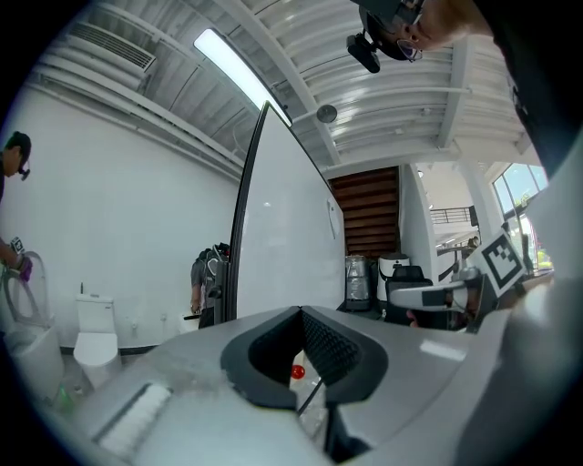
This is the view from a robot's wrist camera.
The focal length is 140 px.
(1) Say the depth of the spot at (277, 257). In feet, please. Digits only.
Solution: 1.2
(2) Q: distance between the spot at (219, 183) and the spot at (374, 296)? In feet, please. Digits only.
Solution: 11.6
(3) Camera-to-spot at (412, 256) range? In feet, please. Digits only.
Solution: 6.8
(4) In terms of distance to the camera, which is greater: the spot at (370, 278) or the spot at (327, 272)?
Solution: spot at (370, 278)
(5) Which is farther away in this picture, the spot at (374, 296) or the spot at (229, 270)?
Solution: spot at (374, 296)
